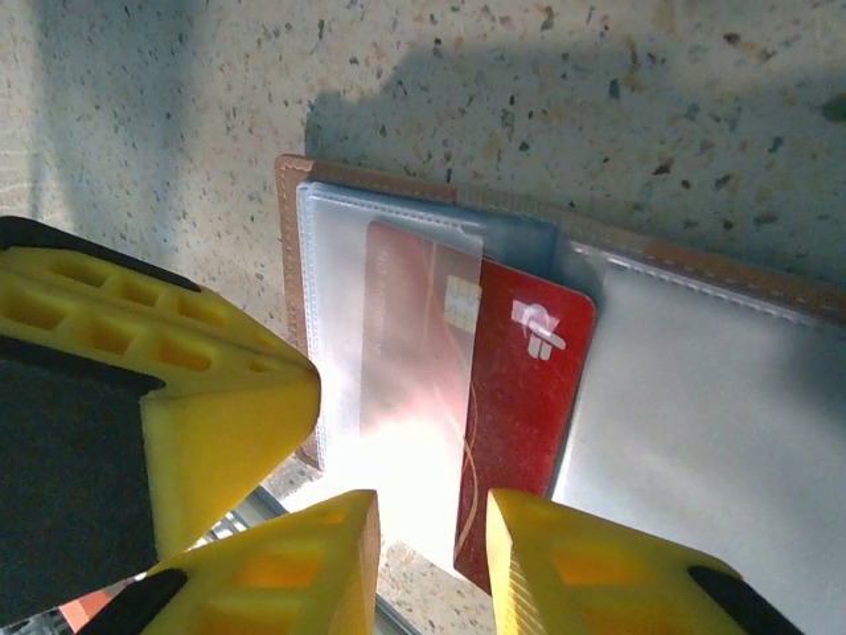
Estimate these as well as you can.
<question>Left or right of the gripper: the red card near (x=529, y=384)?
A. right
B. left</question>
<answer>A</answer>
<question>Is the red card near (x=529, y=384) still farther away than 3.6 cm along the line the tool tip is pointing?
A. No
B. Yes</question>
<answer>A</answer>
